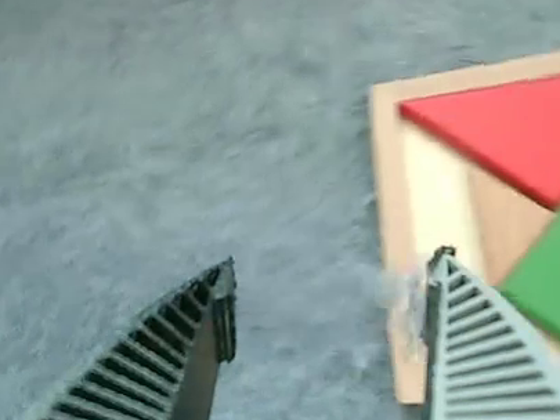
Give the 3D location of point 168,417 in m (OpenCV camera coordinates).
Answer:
(-0.016, 0.030, 0.091)

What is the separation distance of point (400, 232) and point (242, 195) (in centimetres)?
6.6

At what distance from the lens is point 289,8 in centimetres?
28.1

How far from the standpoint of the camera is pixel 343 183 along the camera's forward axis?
0.798ft

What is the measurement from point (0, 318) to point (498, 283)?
0.662 ft

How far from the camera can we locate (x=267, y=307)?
235 millimetres

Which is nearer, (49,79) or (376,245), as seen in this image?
(376,245)

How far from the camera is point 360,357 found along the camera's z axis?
219 mm

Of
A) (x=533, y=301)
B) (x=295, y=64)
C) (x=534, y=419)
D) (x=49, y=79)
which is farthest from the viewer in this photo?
(x=49, y=79)

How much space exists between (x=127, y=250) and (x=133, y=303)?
23 millimetres

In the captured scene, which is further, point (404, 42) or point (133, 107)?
point (133, 107)

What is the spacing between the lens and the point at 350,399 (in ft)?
0.71

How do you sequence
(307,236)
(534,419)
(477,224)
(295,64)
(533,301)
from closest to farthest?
(534,419) < (533,301) < (477,224) < (307,236) < (295,64)

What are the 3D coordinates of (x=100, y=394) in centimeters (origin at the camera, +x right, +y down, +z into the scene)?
(-2.6, 2.7, 9.2)

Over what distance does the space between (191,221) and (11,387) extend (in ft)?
0.33

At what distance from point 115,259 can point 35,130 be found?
0.284 ft

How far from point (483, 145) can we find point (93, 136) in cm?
17.2

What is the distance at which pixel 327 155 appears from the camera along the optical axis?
25.0 centimetres

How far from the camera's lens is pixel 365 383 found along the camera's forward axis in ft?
0.71

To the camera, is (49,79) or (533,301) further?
(49,79)

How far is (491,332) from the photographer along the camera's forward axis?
100 millimetres

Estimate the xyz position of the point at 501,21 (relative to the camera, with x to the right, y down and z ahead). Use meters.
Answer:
(0.088, -0.075, 0.248)

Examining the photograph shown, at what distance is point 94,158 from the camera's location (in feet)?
0.93
